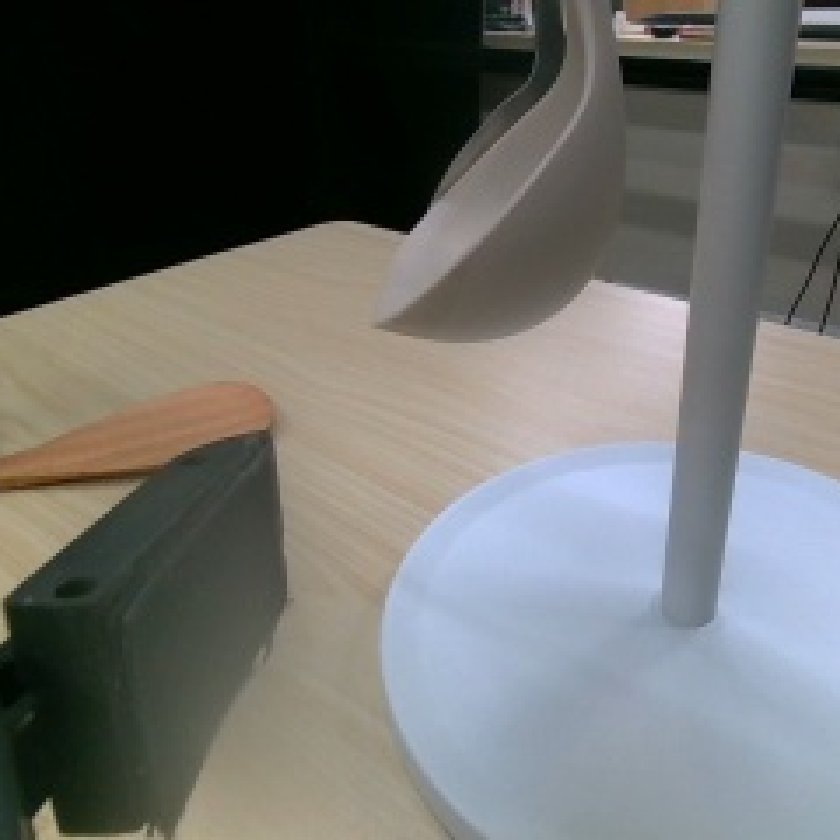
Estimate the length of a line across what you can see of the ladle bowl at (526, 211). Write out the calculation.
True size ≈ 7.0 cm
Edges: (452, 340), (614, 42)
Apparent size = √((614 − 452)² + (340 − 42)²) = 339 px
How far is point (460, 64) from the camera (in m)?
1.29
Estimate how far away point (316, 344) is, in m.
0.48
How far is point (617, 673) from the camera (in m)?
0.24
